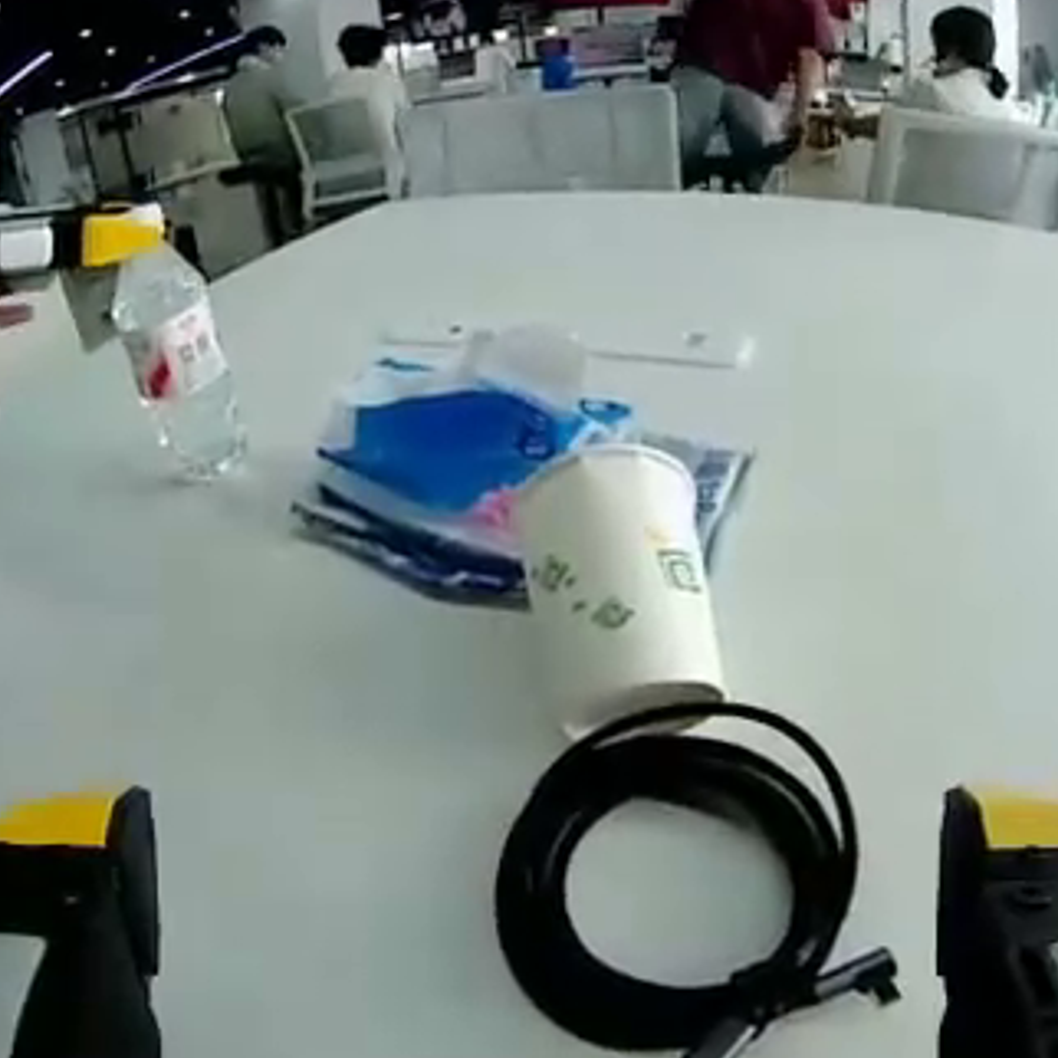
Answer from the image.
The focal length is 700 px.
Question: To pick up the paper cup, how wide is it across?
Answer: 57mm.

